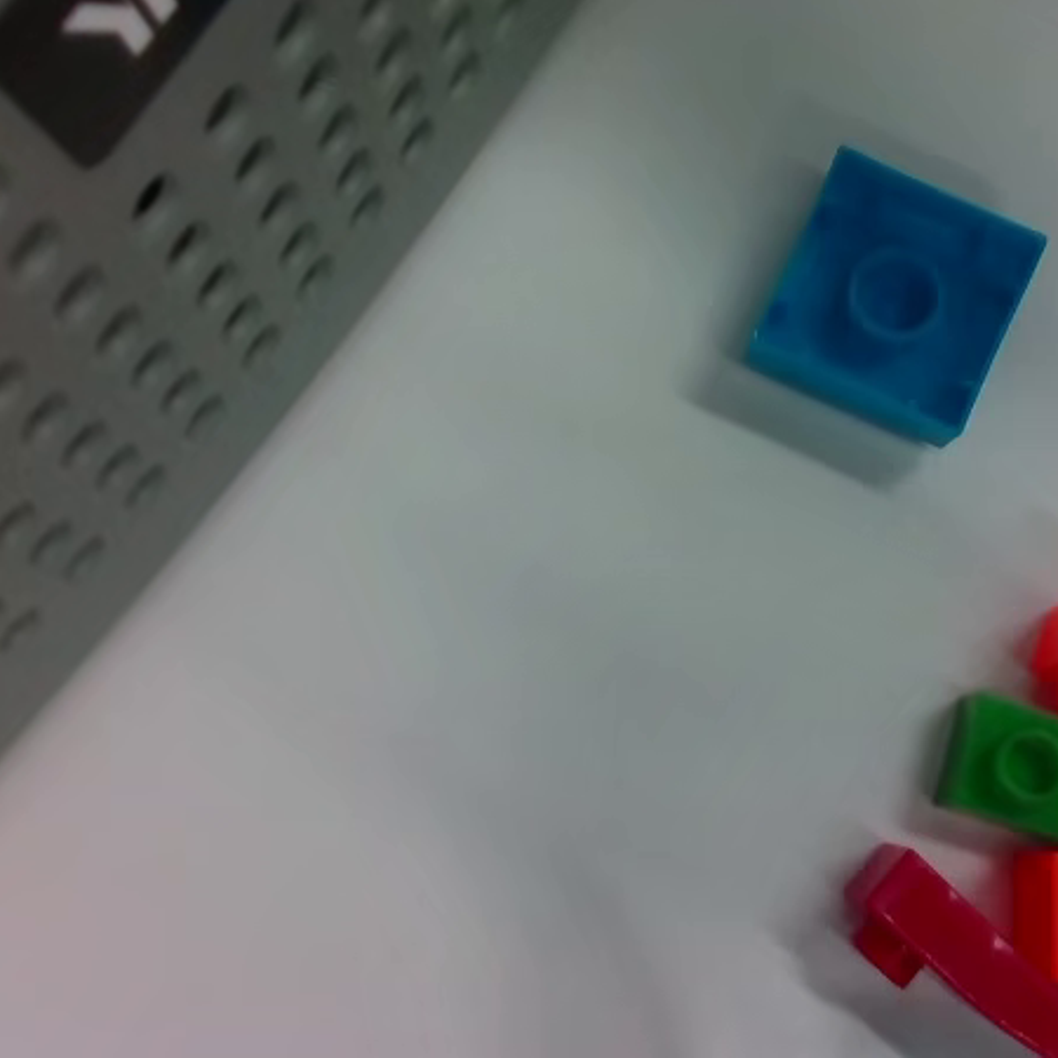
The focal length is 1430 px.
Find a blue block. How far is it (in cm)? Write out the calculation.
Pixel: (906, 280)
Opposite edges: (845, 410), (944, 192)
Size in pixels = √((944 − 845)² + (410 − 192)²) = 239 px
True size ≈ 3.3 cm
Depth = focal length × true size / size in pixels = 1430 × 3.3 / 239 = 19.7 cm
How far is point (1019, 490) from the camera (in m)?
0.205
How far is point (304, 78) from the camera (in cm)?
13.4
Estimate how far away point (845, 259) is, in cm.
20.0
